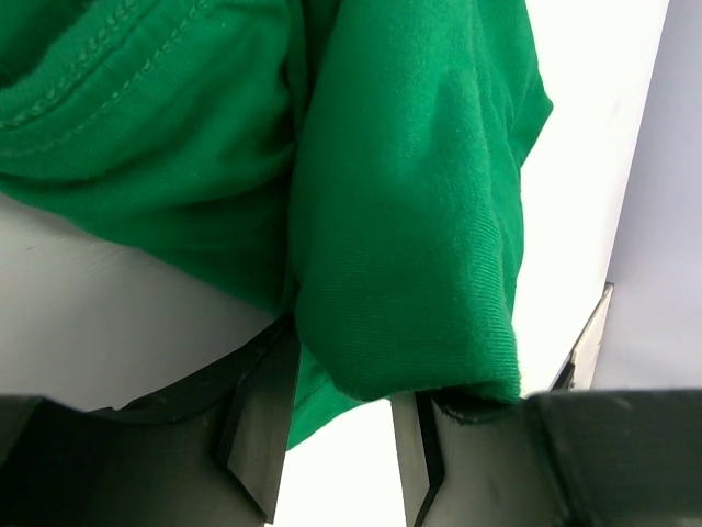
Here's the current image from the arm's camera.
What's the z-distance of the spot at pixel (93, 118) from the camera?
around 0.078m
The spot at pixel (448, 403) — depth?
around 0.072m
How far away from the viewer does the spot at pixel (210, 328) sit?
around 0.125m
